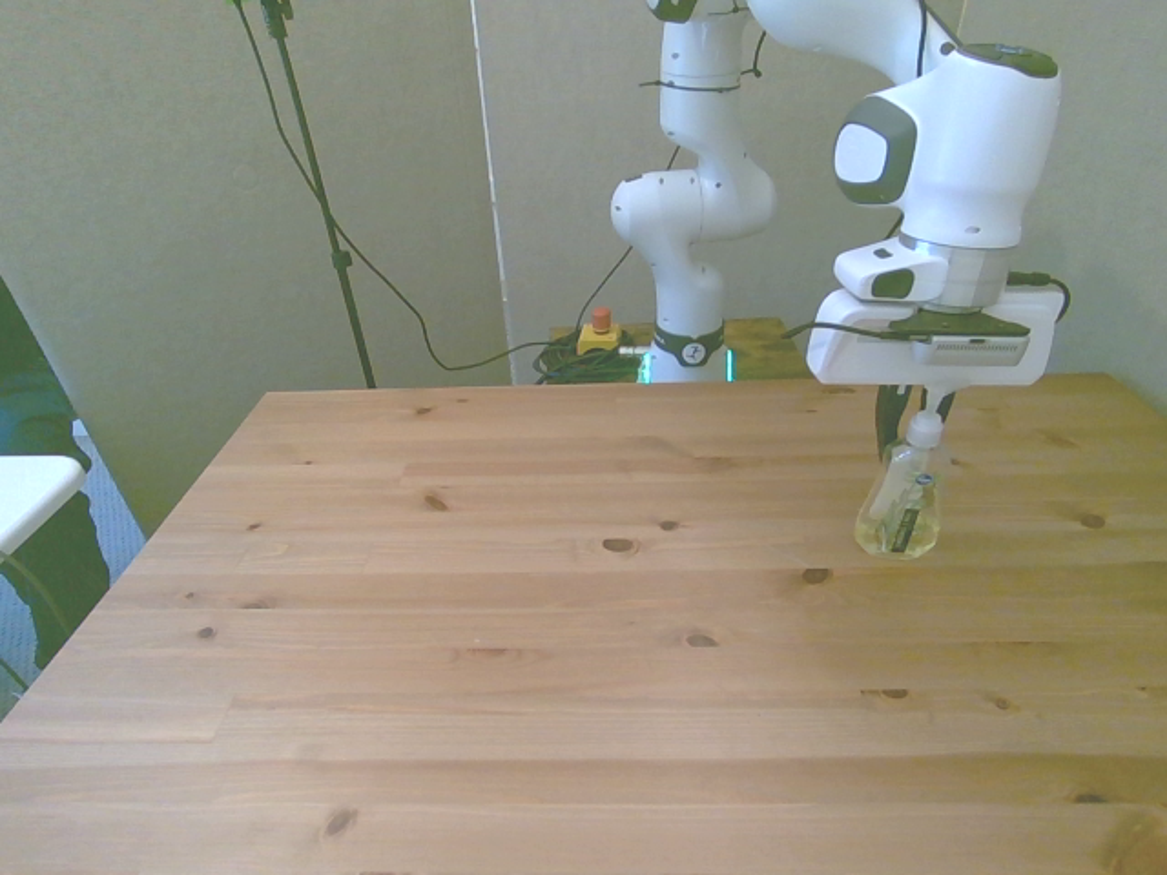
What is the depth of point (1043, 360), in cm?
61.3
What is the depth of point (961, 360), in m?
0.613
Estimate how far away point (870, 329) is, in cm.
60.2
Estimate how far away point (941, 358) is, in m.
0.612
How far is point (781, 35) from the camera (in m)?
0.724
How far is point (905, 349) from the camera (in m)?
0.608
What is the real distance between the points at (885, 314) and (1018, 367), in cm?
13.4
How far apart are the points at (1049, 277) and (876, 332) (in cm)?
14.5
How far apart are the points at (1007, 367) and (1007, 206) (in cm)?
14.7
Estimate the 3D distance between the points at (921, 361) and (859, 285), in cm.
10.0
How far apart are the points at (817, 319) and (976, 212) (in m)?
0.140
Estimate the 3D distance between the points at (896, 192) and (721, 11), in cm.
41.3
